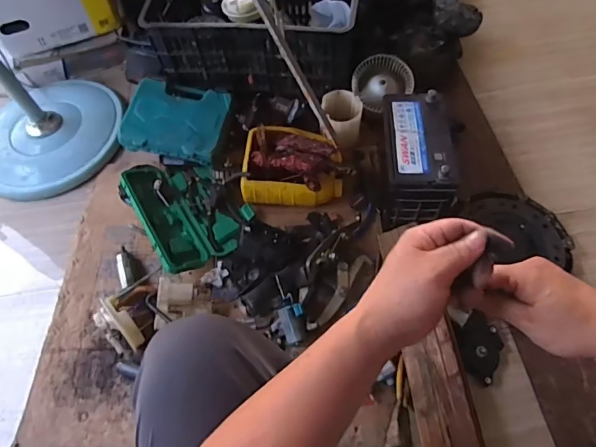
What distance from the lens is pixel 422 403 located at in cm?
77.2

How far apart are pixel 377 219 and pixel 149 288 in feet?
1.61

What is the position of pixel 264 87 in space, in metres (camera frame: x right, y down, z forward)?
(-0.084, -0.350, 1.076)

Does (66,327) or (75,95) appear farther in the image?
(75,95)

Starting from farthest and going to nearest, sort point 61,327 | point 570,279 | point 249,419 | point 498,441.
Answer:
1. point 61,327
2. point 498,441
3. point 570,279
4. point 249,419

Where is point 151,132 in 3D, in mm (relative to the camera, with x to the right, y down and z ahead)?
(-348, -221, 1016)

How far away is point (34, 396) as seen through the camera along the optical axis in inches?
33.67

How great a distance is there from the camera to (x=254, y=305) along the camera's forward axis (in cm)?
88.2

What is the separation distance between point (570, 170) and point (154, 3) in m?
1.08

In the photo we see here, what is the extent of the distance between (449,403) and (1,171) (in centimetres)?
115.0

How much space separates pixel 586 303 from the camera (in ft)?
1.22

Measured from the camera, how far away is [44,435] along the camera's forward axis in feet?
2.71

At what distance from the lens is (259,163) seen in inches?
37.27

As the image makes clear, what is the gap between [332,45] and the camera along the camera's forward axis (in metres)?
0.95

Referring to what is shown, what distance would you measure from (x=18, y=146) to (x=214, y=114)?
546 mm

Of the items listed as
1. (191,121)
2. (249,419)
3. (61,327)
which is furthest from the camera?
(191,121)

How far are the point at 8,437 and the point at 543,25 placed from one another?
1.73 metres

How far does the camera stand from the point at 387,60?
102.2 centimetres

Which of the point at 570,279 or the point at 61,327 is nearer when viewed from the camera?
the point at 570,279

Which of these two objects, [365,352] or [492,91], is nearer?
[365,352]

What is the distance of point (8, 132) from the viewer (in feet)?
3.74

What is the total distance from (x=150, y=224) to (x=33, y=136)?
19.74 inches

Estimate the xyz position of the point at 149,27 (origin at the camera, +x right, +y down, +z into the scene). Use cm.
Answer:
(-34.6, -45.8, 96.8)
